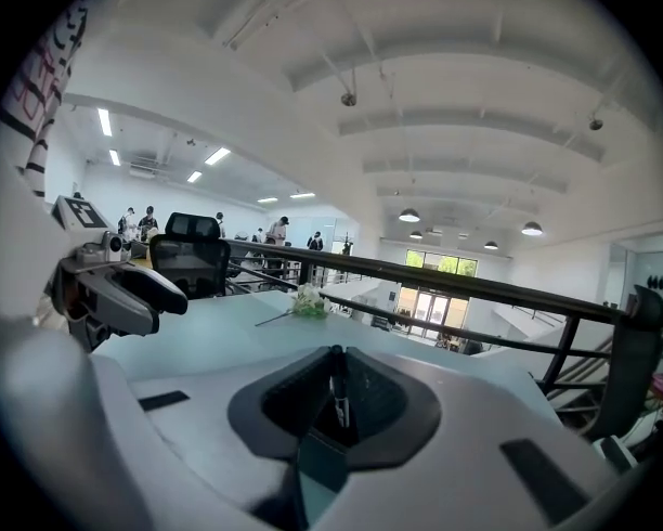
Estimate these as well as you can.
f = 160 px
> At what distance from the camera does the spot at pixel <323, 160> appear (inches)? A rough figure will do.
approx. 130 inches
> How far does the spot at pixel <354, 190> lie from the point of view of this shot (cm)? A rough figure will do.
approx. 463 centimetres
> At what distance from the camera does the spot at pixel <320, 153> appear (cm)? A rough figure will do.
approx. 315 centimetres
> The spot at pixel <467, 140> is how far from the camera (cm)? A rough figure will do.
approx. 233 centimetres
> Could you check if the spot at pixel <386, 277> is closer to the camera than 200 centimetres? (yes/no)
yes
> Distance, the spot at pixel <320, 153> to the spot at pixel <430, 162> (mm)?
approx. 2878 millimetres
